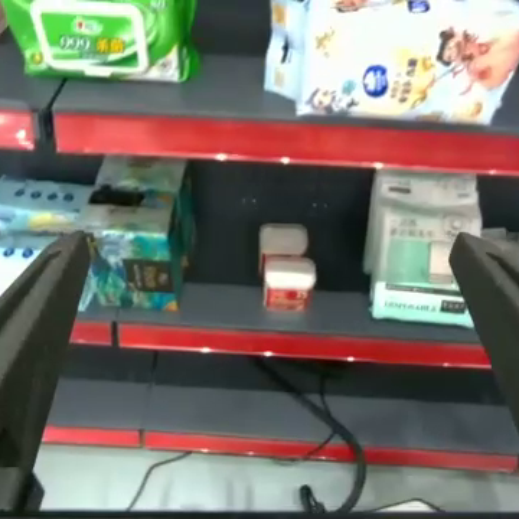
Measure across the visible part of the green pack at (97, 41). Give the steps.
Actual span ≈ 18.2 cm
Endpoints: (18, 41), (189, 41)
Span in pixels = 189 − 18 = 171 px
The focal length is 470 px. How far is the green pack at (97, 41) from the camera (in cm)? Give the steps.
Distance = focal length × actual span ÷ span in pixels = 470 × 18.2 ÷ 171 = 50.0 cm
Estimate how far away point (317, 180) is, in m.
0.874
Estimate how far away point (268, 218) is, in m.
0.927
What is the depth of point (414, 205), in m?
0.815
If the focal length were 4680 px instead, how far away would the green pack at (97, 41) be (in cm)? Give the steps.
Distance = focal length × actual span ÷ span in pixels = 4680 × 18.2 ÷ 171 = 498.1 cm
